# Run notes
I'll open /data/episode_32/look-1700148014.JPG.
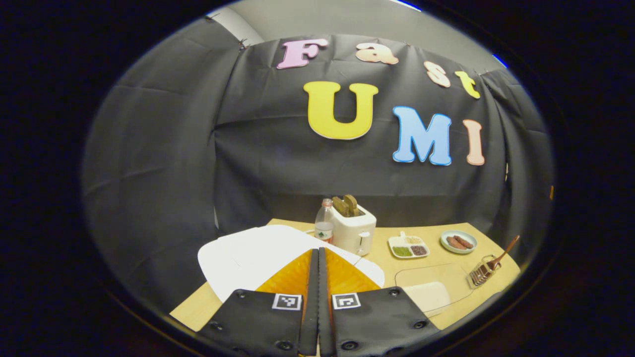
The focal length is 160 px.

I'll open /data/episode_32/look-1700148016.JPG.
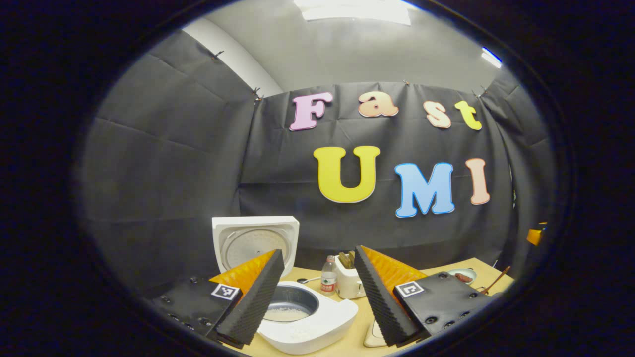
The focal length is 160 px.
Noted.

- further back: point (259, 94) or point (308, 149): point (259, 94)
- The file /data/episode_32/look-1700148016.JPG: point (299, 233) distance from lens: 84.7 cm
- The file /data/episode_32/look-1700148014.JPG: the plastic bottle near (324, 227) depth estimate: 52.4 cm
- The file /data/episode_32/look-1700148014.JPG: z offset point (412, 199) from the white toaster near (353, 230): 21.4 cm
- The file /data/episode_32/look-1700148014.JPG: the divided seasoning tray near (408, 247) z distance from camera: 51.6 cm
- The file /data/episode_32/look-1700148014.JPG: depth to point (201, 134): 65.3 cm
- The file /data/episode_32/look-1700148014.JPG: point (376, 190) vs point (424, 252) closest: point (424, 252)
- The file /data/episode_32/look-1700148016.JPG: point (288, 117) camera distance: 104.4 cm
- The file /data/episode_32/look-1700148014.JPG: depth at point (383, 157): 68.5 cm
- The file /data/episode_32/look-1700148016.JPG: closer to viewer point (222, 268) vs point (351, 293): point (222, 268)
